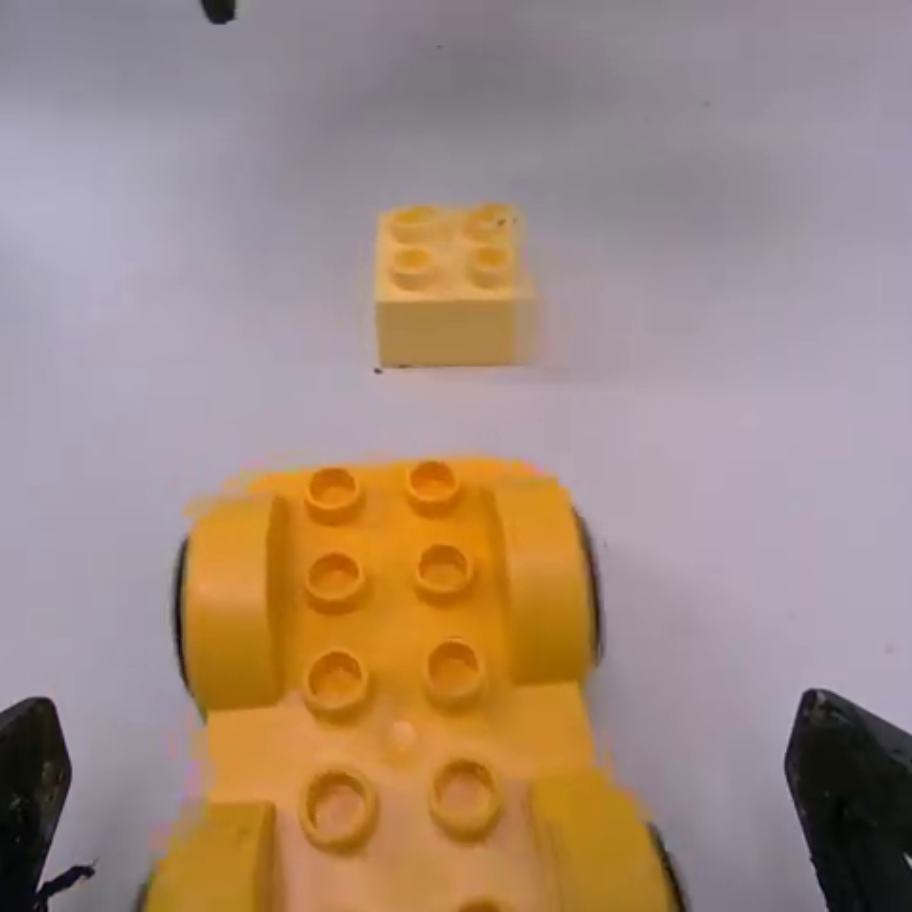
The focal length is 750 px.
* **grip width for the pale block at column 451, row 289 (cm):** 3.3
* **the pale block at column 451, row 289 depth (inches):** 6.2
